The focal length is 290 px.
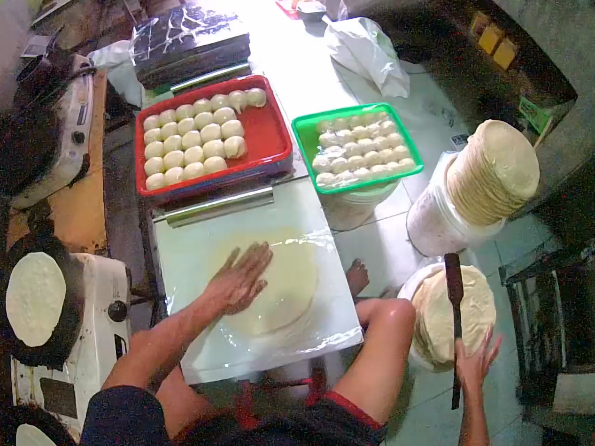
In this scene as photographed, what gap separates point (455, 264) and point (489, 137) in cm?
34.6

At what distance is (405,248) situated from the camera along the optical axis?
3.743 ft

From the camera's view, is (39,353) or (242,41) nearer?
(39,353)

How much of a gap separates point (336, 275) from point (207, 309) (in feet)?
0.909

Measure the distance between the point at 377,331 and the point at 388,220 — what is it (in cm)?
69.1

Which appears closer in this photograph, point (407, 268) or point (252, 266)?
point (252, 266)

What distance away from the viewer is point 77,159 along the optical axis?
68.2 cm

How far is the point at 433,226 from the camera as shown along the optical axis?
950mm

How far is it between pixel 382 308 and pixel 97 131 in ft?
3.332

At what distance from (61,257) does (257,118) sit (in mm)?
591

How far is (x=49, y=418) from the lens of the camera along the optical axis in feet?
1.223

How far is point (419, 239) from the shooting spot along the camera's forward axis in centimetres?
109.3

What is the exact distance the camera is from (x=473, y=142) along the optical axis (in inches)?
26.00

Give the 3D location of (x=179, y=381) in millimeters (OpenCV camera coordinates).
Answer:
(-233, 334, 504)

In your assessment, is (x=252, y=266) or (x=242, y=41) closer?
(x=252, y=266)

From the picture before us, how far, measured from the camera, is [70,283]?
0.479 m

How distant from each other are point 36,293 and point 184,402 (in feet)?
1.391

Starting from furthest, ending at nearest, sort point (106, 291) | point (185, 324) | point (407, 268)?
point (407, 268), point (106, 291), point (185, 324)

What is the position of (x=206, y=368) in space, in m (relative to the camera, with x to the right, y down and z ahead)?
(-0.183, 0.312, 0.537)

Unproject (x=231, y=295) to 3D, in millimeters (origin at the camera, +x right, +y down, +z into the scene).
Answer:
(-130, 145, 555)

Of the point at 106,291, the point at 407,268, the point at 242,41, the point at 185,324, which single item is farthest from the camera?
the point at 407,268

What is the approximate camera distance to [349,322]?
0.572 metres

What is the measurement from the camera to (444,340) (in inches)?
23.19
